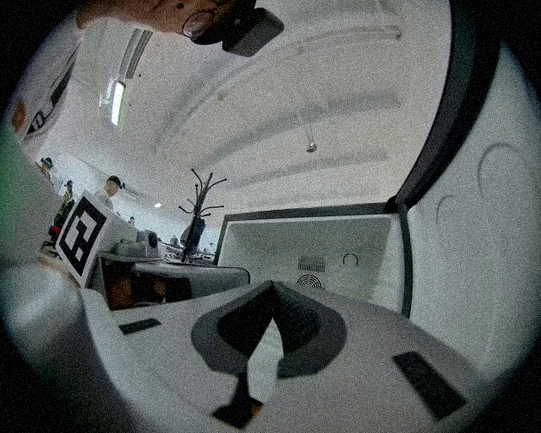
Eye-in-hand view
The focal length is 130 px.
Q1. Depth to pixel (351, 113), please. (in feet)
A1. 6.1

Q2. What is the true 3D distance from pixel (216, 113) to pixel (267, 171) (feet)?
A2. 6.9

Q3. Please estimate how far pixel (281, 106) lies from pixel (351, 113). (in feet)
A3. 4.6

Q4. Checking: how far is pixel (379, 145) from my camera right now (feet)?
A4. 7.4

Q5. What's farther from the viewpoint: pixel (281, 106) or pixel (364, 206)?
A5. pixel (281, 106)

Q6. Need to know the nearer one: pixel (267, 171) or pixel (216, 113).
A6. pixel (216, 113)

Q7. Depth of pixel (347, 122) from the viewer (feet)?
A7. 6.7

